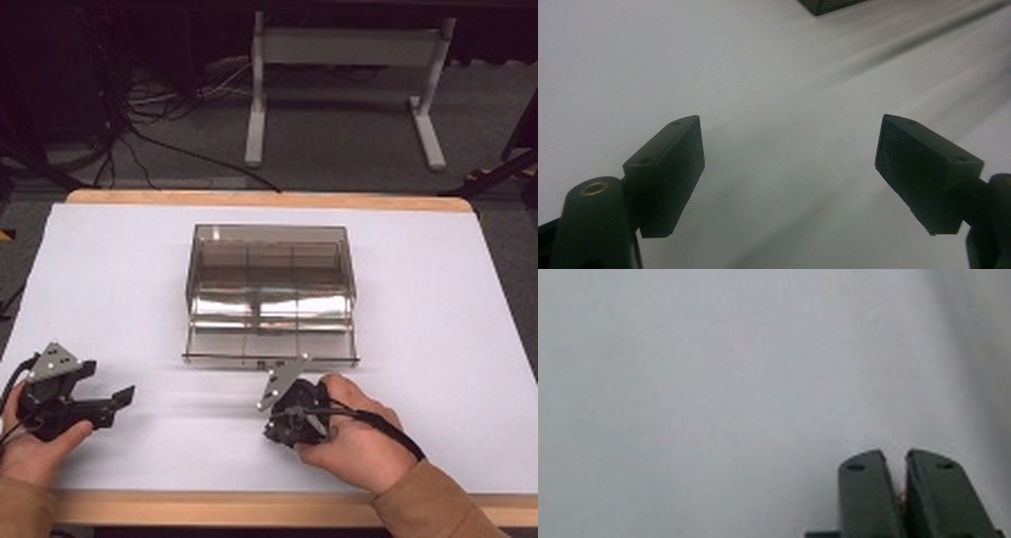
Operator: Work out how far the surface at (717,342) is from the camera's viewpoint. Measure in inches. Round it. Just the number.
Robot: 5
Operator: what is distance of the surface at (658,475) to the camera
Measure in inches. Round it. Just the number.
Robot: 5
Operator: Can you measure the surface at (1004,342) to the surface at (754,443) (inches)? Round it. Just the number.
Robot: 2
